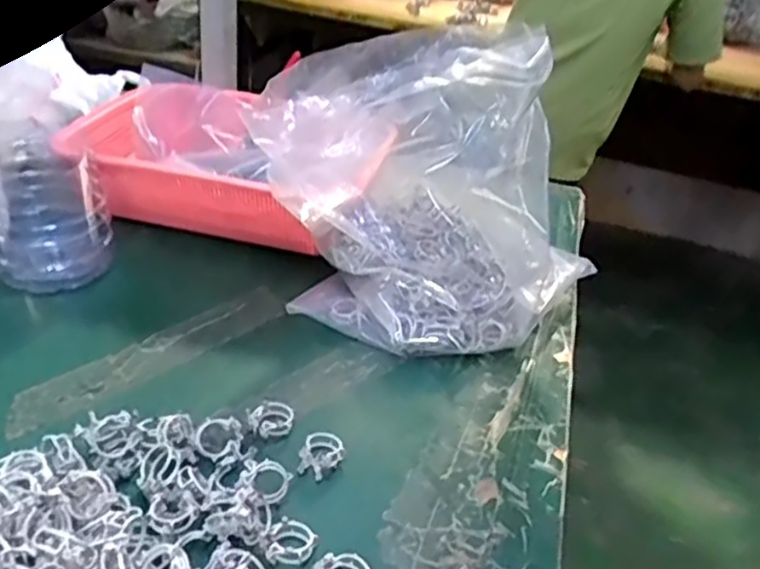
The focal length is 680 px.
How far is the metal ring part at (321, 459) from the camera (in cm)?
43.9
